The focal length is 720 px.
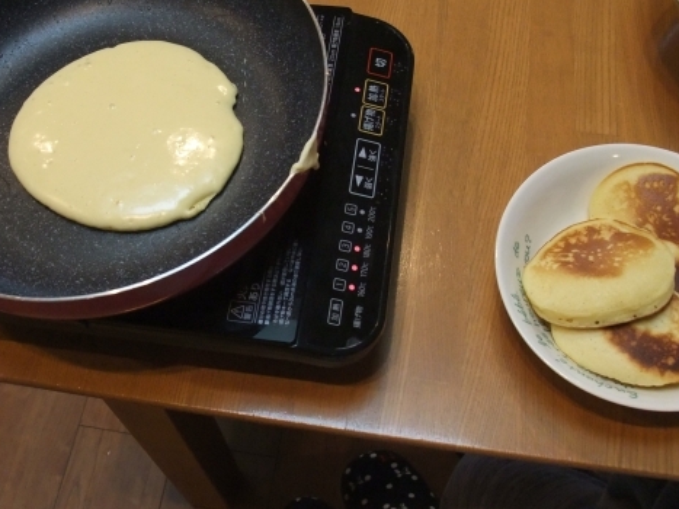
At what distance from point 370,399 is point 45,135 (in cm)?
36

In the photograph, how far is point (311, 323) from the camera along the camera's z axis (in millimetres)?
532

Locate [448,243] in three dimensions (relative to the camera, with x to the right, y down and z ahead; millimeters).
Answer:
(94, -10, 620)

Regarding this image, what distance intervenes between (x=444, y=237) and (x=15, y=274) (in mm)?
353

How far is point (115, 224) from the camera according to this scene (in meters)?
0.58

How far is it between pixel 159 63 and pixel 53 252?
200 millimetres

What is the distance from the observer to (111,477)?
1.27 m

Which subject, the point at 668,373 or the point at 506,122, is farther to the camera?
the point at 506,122

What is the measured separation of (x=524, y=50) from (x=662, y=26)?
0.48ft

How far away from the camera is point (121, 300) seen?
470mm

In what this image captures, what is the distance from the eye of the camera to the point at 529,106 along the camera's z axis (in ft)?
2.26

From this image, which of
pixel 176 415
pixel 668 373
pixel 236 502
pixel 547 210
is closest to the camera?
pixel 668 373

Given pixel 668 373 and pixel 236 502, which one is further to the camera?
pixel 236 502

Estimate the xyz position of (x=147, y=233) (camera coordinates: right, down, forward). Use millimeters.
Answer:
(-159, -18, 589)

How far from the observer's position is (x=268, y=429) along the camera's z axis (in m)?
1.30

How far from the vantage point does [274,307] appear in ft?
1.77

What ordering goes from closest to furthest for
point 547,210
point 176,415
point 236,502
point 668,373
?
point 668,373 < point 547,210 < point 176,415 < point 236,502

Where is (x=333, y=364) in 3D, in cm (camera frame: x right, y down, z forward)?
(0, 8, 53)

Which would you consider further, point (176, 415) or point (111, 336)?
point (176, 415)

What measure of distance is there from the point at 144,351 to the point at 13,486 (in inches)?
34.6

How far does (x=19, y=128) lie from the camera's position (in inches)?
24.6

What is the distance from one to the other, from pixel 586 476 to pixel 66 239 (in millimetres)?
664

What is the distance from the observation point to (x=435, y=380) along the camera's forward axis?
56 centimetres
